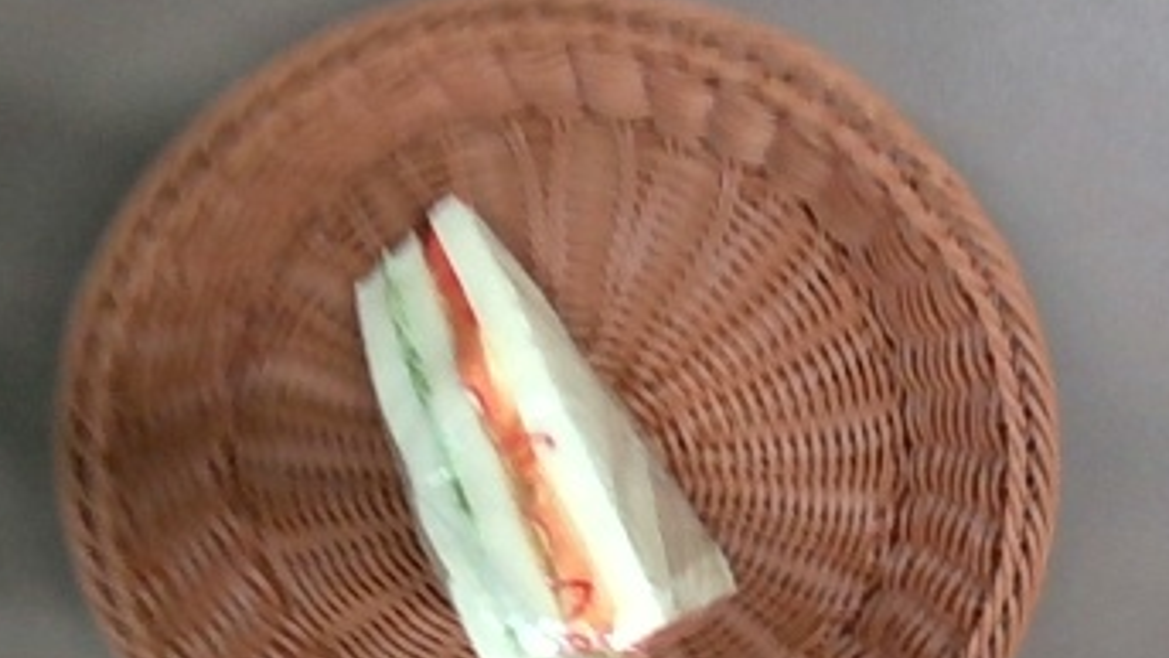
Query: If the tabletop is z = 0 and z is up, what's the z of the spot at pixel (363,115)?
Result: ~3.4 cm
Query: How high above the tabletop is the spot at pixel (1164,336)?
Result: ~0.0 cm
